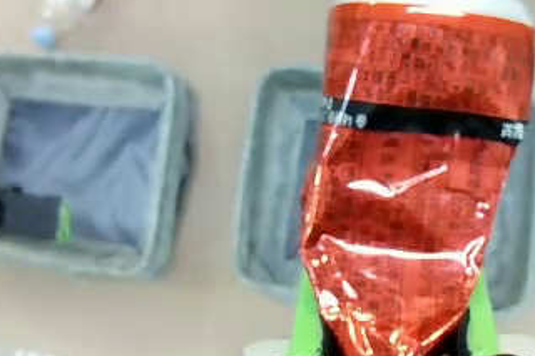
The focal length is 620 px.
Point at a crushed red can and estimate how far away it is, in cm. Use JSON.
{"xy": [428, 71], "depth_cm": 12.9}
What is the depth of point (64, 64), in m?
0.641
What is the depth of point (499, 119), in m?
0.132
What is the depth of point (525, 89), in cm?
13.4
